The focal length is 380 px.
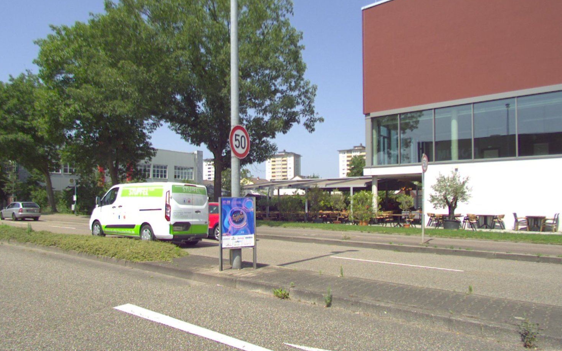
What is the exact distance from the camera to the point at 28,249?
10.0 meters

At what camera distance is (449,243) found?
1360 cm

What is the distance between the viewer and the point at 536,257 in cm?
1109

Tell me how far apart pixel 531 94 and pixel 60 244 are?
75.2 feet

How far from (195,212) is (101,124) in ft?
60.0

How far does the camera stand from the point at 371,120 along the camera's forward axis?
2632cm

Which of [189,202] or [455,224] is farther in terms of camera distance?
[455,224]

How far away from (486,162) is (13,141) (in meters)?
36.8

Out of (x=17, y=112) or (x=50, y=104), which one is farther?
(x=17, y=112)

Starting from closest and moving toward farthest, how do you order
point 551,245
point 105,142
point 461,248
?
point 461,248 → point 551,245 → point 105,142

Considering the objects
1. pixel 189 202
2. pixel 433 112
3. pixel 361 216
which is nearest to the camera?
pixel 189 202

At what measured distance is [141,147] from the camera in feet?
111

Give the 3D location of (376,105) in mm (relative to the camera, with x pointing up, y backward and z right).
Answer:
(4454, -26094, 6160)

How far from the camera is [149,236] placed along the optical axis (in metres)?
11.0

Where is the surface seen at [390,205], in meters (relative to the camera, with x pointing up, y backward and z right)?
(-2.38, -32.24, 8.82)

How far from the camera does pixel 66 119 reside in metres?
24.6

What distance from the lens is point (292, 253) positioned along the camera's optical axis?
1110 cm

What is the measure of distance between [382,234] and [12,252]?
13.5 m

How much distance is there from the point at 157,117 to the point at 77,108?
20.0 ft

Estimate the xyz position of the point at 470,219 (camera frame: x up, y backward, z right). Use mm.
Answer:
(-2398, -22602, 10547)

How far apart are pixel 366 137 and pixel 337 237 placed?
12234mm

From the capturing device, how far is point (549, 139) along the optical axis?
37.1 metres

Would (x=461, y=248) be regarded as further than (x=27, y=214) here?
No
